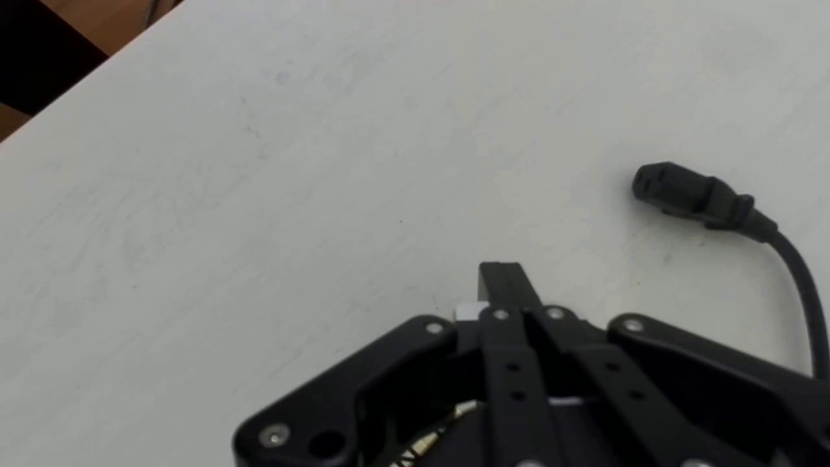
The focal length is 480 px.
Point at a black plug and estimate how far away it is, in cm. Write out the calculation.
Location: (692, 196)
Opposite edges: (635, 176), (777, 225)
Apparent span = sqrt((777 - 635)^2 + (225 - 176)^2) = 150 px
Actual span: about 6.1 cm
Distance = focal length * actual span / apparent span = 480 * 6.1 / 150 = 19.5 cm
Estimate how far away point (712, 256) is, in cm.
21.0
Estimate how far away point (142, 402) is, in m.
0.186
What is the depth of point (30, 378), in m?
0.183
